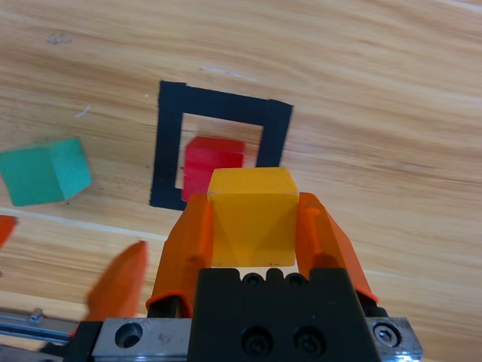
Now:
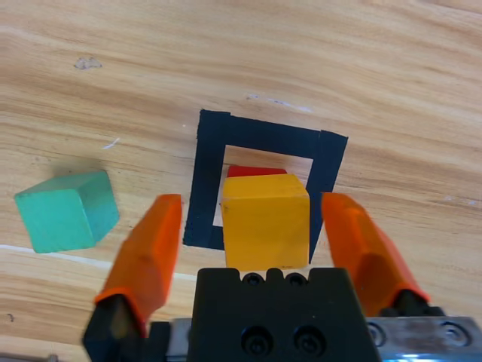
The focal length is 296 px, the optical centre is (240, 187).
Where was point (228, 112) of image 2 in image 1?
[184, 83]
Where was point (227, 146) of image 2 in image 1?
[184, 114]
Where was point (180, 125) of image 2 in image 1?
[142, 95]
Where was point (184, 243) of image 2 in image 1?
[150, 204]
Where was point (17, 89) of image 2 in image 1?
out of view
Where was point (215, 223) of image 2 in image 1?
[176, 186]
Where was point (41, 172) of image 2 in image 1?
[21, 138]
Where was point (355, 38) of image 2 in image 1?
[295, 14]
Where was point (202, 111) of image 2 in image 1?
[161, 82]
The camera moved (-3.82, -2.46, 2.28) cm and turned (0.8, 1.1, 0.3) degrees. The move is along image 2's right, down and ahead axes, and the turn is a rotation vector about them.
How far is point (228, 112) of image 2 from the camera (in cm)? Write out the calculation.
Match in image 1: (184, 83)
Lens distortion: small
With the camera's turn undone = (184, 83) rotated by (-0.8, -1.1, -0.3) degrees = (178, 88)
Disparity in x = 178 - 228 = -50 px
Pixels from centre = 178 - 240 = -62 px
Depth = (focal length * move right - pixels from centre * move ahead) / disparity = (296 * (-3.82) - (-62) * 2.28) / (-50) = (-1130.72 - (-141.36)) / (-50) = -989.36 / (-50) = 19.8 cm
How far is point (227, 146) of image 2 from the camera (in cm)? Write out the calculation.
Match in image 1: (184, 114)
Lens distortion: small
With the camera's turn undone = (184, 114) rotated by (-0.8, -1.1, -0.3) degrees = (178, 118)
Disparity in x = 178 - 227 = -49 px
Pixels from centre = 178 - 240 = -62 px
Depth = (focal length * move right - pixels from centre * move ahead) / disparity = (296 * (-3.82) - (-62) * 2.28) / (-49) = (-1130.72 - (-141.36)) / (-49) = -989.36 / (-49) = 20.2 cm
